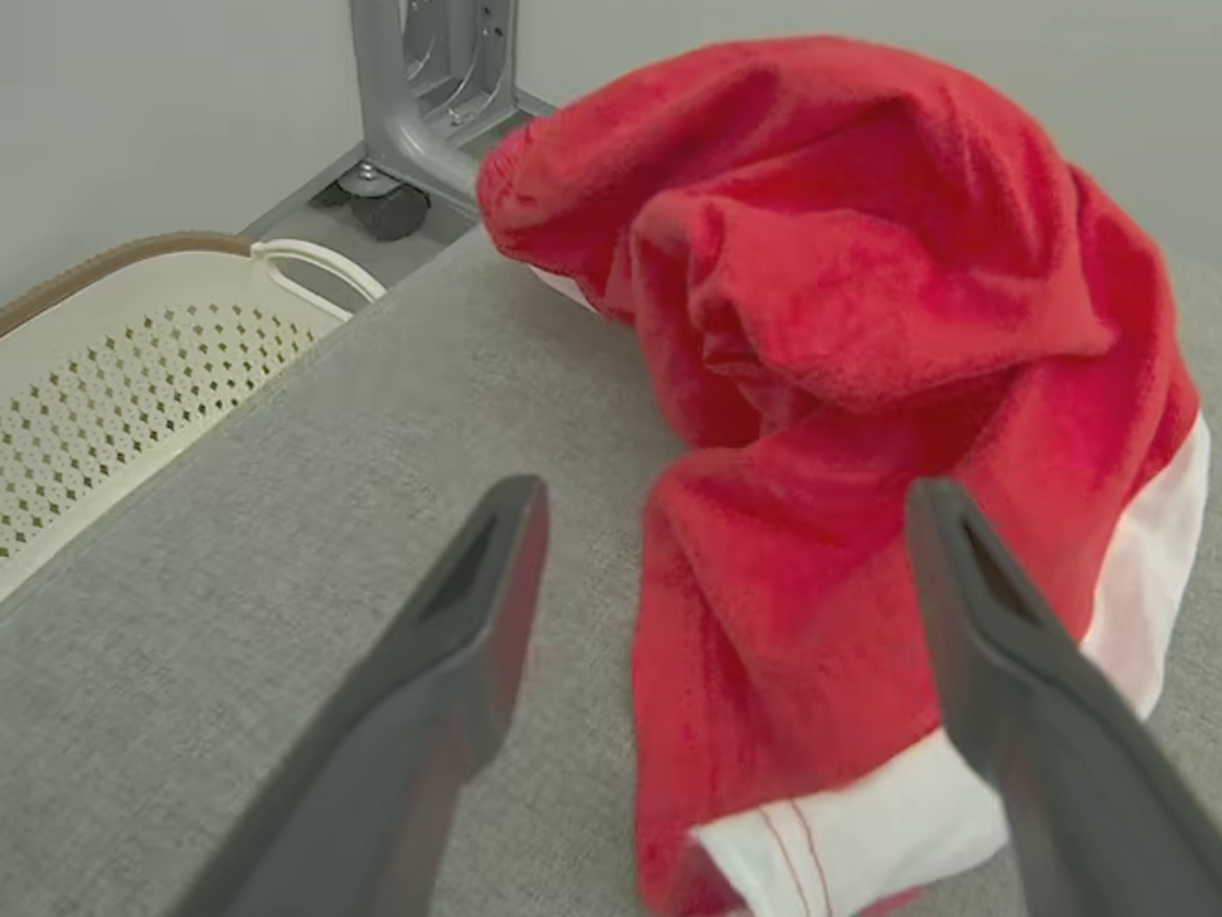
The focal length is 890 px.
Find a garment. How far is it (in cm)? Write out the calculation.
Location: (848, 427)
Edges: (777, 37), (971, 867)
Size in pixels = √((971 − 777)² + (867 − 37)²) = 852 px
Physical size ≈ 15.7 cm
Distance = focal length × physical size ÷ size in pixels = 890 × 15.7 ÷ 852 = 16.4 cm
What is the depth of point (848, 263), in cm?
16.4
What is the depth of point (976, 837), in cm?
16.1
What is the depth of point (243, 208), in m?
0.630
